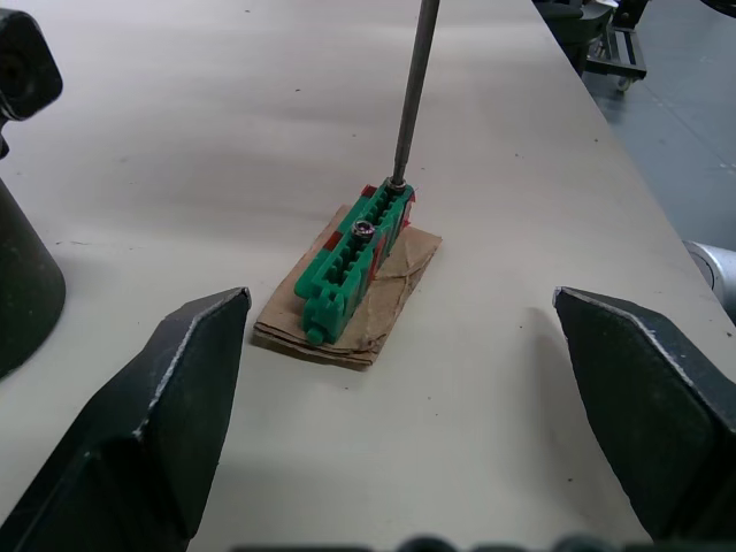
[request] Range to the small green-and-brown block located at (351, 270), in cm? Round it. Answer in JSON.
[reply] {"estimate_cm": 10}
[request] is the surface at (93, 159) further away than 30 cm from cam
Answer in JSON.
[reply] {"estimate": false}
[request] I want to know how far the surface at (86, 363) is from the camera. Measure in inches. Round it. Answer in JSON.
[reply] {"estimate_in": 4}
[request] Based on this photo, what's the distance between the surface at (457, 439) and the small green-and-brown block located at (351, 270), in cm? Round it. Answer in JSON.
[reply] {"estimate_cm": 4}
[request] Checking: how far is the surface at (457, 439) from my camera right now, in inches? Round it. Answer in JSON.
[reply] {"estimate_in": 3}
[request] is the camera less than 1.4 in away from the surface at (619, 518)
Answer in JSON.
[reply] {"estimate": false}
